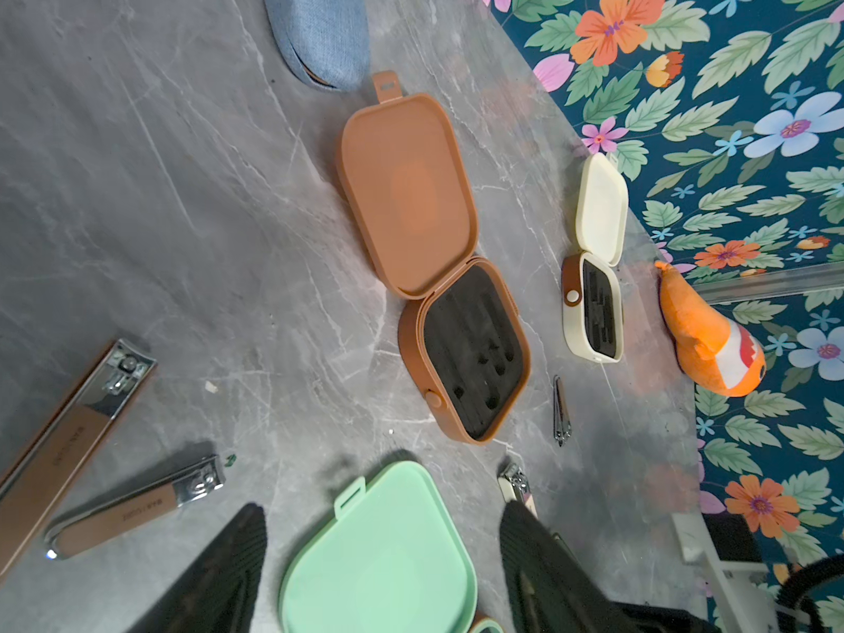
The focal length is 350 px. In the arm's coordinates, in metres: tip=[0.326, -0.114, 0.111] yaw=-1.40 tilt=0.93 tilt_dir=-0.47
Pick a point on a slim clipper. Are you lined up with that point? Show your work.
Slim clipper: at (8, 528)
Going straight down, the gripper lands at: (262, 470)
Gap right in the image ≈ -0.083 m
Gap up in the image ≈ -0.009 m
Image right, in the arm's axes = (cos(yaw), sin(yaw)) = (cos(-1.40), sin(-1.40)) = (0.170, -0.985)
Image up, in the arm's axes = (-sin(yaw), cos(yaw)) = (0.985, 0.170)
Move = gap right × image right + gap up × image up = -0.083 × (0.170, -0.985) + (-0.009) × (0.985, 0.170) = (-0.023, 0.080) m
New position = tip + move = (0.326, -0.114) + (-0.023, 0.080) = (0.303, -0.034) m
Distance to move = √((-0.023)² + 0.080²) = 0.083 m
Lined up (within 0.02 m)? 0.083 ≥ 0.02, so no
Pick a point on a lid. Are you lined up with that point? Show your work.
Lid: at (384, 572)
Going straight down, the gripper lands at: (262, 470)
Gap right in the image ≈ 0.075 m
Gap up in the image ≈ -0.060 m
Image right, in the arm's axes = (cos(yaw), sin(yaw)) = (cos(-1.40), sin(-1.40)) = (0.170, -0.985)
Image up, in the arm's axes = (-sin(yaw), cos(yaw)) = (0.985, 0.170)
Move = gap right × image right + gap up × image up = 0.075 × (0.170, -0.985) + (-0.060) × (0.985, 0.170) = (-0.046, -0.084) m
New position = tip + move = (0.326, -0.114) + (-0.046, -0.084) = (0.280, -0.198) m
Distance to move = √((-0.046)² + (-0.084)²) = 0.096 m
Lined up (within 0.02 m)? 0.096 ≥ 0.02, so no
